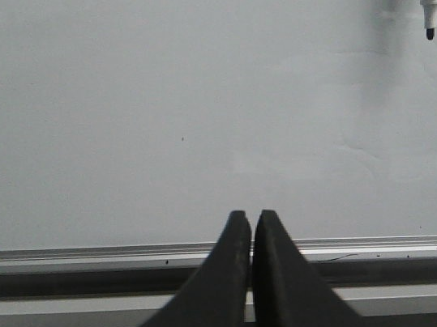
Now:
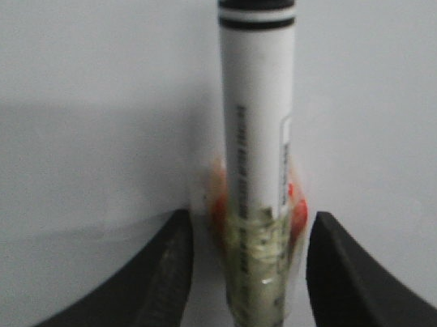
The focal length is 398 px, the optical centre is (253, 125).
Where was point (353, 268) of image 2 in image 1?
on the gripper
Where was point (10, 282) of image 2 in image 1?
out of view
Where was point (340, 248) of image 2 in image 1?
on the gripper
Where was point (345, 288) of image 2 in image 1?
on the gripper
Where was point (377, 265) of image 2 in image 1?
on the gripper
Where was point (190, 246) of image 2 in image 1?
on the gripper
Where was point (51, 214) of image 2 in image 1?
out of view
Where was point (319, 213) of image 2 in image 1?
on the gripper
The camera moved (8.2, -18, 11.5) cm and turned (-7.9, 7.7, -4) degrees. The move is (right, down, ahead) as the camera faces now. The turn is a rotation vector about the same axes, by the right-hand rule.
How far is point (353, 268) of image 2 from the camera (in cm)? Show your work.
Match in image 1: it moves with the camera, so can't triangulate
Estimated depth ≈ 8.2 cm
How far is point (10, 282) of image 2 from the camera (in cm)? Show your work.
Match in image 1: out of view, so can't triangulate
Estimated depth ≈ 12.2 cm
